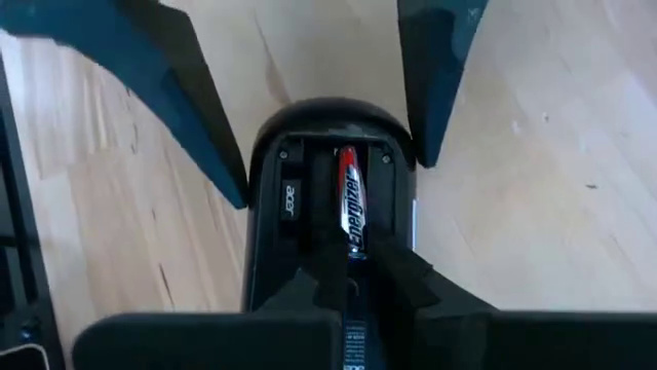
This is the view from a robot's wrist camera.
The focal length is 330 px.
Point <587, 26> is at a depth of 13 centimetres.
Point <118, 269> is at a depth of 14 centimetres.
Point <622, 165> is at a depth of 12 centimetres.
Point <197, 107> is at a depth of 9 centimetres.
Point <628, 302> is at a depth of 11 centimetres.
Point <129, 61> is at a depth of 8 centimetres.
